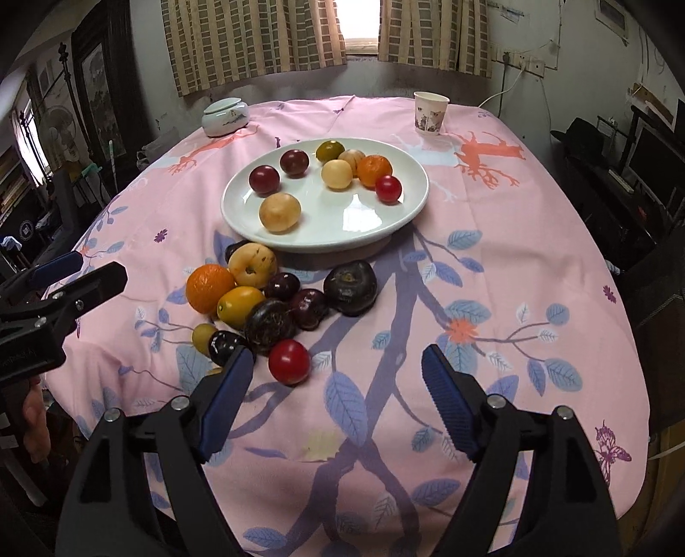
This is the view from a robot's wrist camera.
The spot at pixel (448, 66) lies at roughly 26.7 in from the camera.
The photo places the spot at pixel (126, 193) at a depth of 16.6 in.
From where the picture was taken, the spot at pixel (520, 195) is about 11.8 in away.
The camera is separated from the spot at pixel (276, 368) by 6.7 in.
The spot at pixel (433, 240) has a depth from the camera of 10.4 in.
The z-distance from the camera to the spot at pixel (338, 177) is 12.2 in.
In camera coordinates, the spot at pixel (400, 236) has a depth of 10.8 in.
